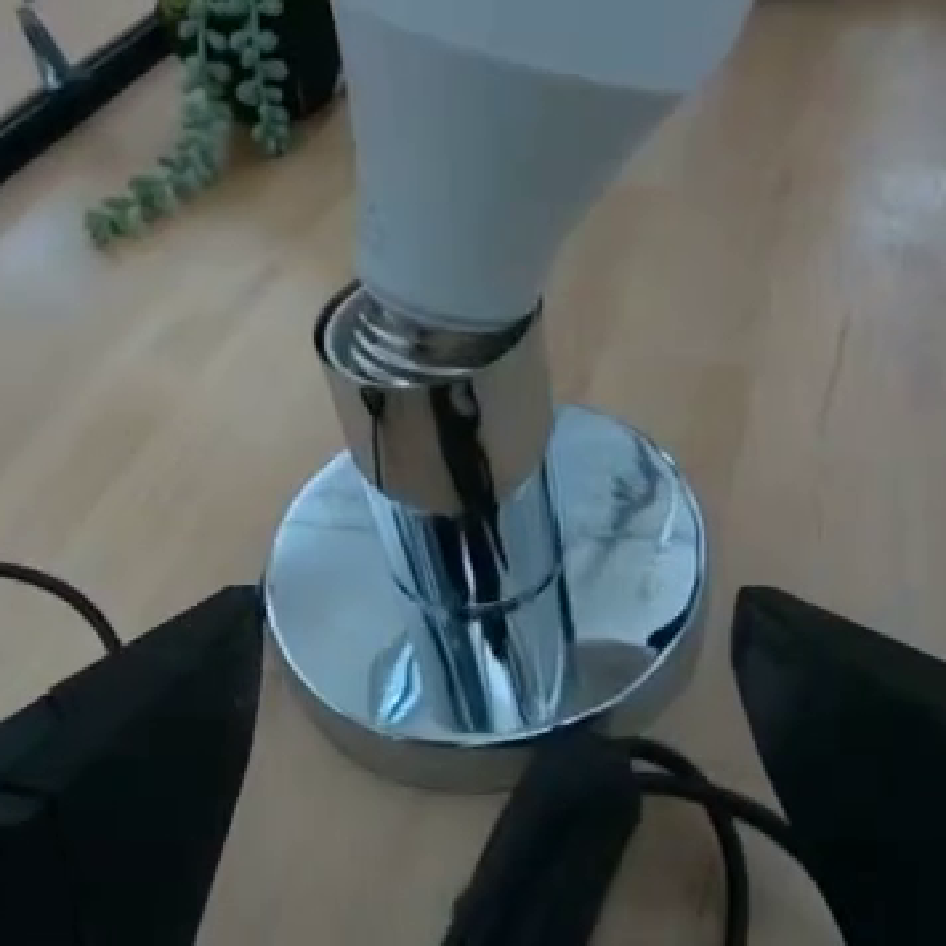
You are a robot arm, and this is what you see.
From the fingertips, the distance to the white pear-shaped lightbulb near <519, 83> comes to 0.065m.
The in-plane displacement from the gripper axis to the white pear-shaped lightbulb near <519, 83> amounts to 0.002m right and 0.064m up.
